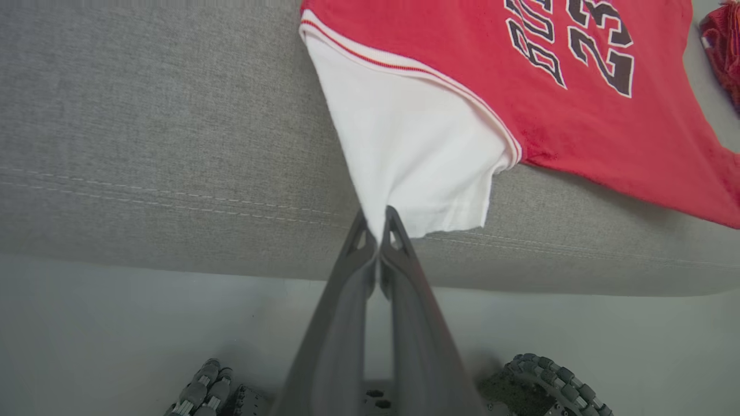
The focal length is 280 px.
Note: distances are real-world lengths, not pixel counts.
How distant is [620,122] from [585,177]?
0.075 m

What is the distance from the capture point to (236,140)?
150 millimetres

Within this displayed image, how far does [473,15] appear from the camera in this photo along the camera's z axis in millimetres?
197

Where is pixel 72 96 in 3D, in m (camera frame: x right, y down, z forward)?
(-0.141, -0.049, 0.126)

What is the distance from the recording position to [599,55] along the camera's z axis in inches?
9.86

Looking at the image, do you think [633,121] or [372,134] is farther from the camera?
[633,121]

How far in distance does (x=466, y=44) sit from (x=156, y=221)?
22.6 centimetres

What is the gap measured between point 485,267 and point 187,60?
24.3 cm

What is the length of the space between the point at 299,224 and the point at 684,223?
0.390m

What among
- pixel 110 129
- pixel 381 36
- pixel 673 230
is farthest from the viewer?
pixel 673 230

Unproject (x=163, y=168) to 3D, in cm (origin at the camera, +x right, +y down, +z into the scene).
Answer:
(-10.5, -1.6, 14.2)

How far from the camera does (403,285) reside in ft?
0.246

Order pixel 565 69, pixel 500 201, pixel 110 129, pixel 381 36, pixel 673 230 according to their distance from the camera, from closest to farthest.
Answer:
pixel 110 129, pixel 381 36, pixel 500 201, pixel 565 69, pixel 673 230

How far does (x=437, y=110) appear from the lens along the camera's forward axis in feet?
0.551

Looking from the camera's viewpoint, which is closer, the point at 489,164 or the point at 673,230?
the point at 489,164

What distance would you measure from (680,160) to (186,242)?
1.389 ft

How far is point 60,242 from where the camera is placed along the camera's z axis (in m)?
0.155

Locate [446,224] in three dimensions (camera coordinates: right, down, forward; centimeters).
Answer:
(4.4, 1.5, 16.4)

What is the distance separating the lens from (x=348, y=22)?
162 millimetres

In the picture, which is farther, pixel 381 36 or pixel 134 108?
pixel 381 36

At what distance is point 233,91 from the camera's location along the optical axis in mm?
148

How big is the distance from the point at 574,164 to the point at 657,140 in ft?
0.389

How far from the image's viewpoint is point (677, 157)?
255 mm
